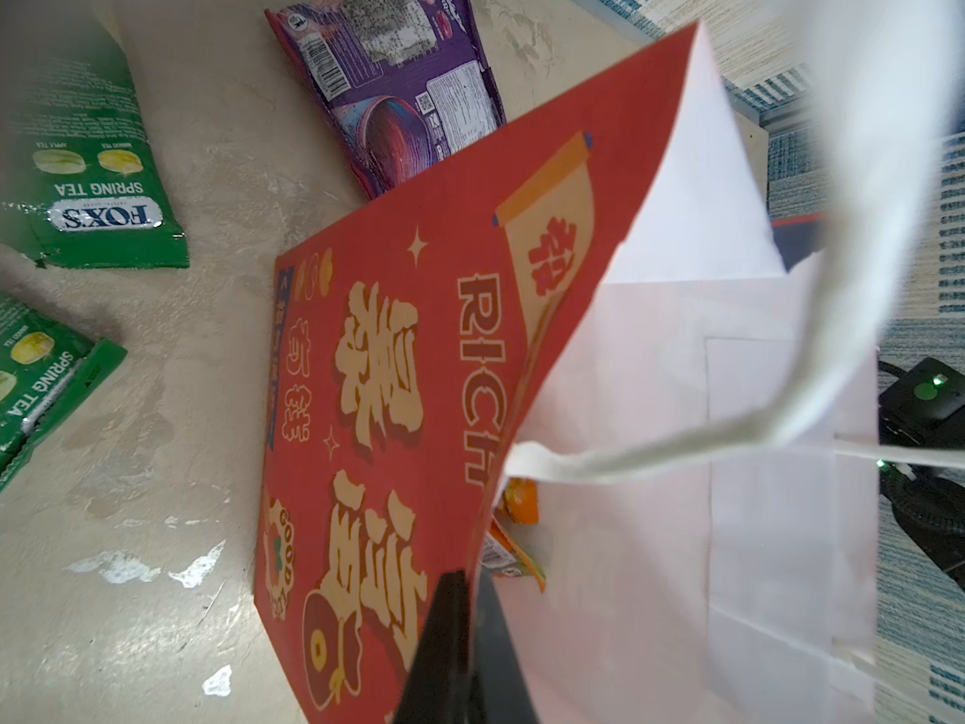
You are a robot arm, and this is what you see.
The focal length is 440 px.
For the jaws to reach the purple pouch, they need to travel 49 mm left, 120 mm up and 292 mm forward.
